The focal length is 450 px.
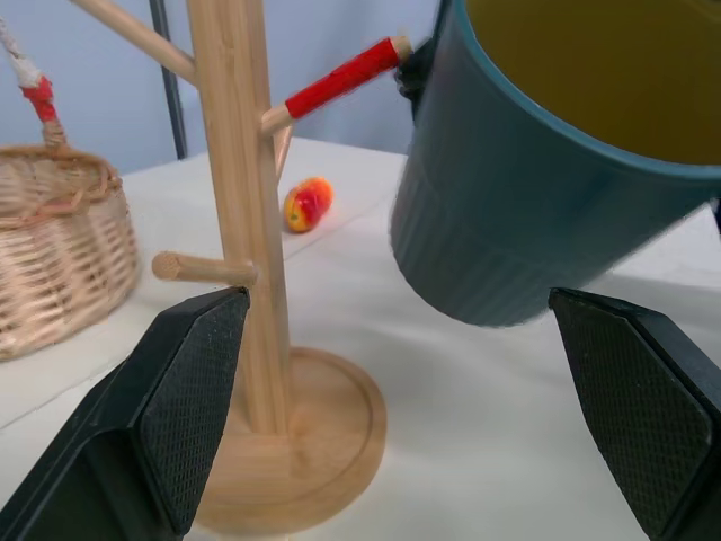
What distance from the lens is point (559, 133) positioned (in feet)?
0.316

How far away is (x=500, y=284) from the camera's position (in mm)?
153

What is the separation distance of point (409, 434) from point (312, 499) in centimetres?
6.9

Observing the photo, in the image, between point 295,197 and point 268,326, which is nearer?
point 268,326

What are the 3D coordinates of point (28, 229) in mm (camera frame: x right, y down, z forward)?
(-227, -30, 298)

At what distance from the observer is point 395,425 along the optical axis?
267 mm

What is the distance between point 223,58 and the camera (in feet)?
0.524

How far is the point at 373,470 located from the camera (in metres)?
0.240

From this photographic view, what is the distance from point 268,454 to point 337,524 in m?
0.051

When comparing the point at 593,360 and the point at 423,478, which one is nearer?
the point at 593,360

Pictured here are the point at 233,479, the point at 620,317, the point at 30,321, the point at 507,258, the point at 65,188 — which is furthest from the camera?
the point at 65,188

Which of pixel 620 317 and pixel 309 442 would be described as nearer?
pixel 620 317

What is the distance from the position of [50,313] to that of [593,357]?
0.360 metres

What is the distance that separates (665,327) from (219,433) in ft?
0.261

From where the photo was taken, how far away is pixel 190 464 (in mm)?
69

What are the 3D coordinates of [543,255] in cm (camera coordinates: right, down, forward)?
(5.5, -0.5, 13.2)

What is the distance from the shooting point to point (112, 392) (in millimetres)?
61

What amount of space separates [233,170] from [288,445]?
150 mm

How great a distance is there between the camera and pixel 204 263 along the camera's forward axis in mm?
179

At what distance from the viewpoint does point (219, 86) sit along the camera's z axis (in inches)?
6.47

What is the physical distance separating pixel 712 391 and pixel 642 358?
0.011 m

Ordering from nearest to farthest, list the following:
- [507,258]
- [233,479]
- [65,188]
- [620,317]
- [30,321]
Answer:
[620,317]
[507,258]
[233,479]
[30,321]
[65,188]

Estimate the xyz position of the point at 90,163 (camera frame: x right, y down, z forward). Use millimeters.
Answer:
(-255, -103, 413)
